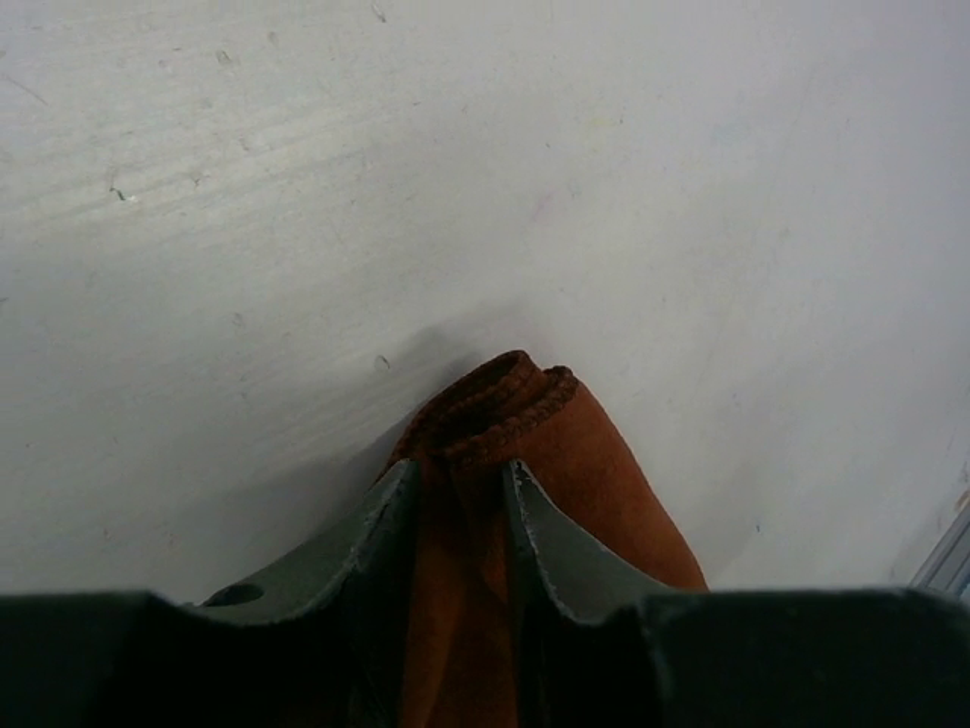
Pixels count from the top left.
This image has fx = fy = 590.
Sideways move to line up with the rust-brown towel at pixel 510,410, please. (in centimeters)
right 1.3

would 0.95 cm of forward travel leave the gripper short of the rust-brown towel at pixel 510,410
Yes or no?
yes

